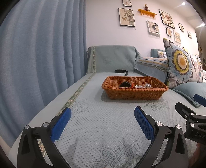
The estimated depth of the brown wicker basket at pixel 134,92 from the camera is 11.3 in.
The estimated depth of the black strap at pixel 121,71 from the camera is 42.2 in.
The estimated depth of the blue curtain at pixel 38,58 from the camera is 13.4 in.
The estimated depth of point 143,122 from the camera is 3.1 in.
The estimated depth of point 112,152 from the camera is 4.7 in.
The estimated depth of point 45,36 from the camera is 13.3 in.
